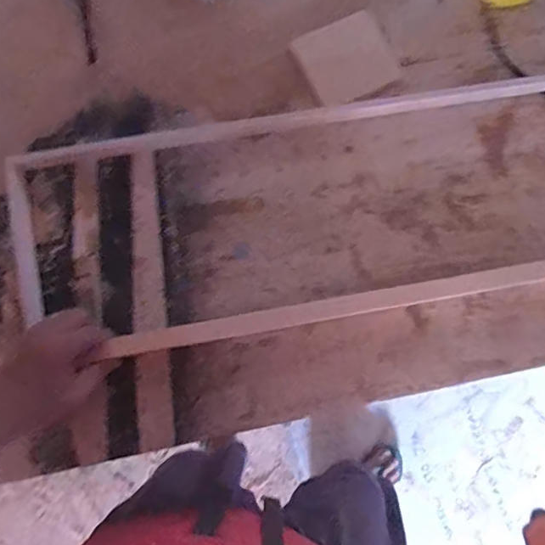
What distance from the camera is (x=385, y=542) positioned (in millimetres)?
664

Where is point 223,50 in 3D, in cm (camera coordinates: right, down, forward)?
(-6.1, -28.0, 61.8)

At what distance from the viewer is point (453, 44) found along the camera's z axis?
23.97 inches

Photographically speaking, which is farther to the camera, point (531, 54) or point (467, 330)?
point (531, 54)

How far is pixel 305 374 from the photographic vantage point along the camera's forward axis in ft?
1.825

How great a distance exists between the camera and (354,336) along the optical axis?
1.827ft

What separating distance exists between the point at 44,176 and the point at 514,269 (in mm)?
564

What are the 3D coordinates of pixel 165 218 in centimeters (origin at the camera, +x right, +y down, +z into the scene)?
(-12.8, -6.5, 59.6)

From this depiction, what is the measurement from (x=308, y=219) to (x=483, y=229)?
0.207 metres

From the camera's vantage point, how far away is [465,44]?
606 millimetres

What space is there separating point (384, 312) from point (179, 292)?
0.237m

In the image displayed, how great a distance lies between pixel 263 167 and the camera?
1.944 feet

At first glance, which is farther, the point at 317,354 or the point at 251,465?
the point at 251,465

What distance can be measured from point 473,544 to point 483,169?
1028mm

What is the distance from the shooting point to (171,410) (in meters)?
0.556

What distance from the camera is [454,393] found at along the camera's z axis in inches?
50.79

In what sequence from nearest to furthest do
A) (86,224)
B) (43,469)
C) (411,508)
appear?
(43,469), (86,224), (411,508)

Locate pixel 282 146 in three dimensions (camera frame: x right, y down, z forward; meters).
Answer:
(0.012, -0.153, 0.593)

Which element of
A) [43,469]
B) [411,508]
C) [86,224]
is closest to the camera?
[43,469]

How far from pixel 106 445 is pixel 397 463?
2.904ft

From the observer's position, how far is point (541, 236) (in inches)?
22.35

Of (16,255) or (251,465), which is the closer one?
(16,255)

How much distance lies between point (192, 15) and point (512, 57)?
40.4cm
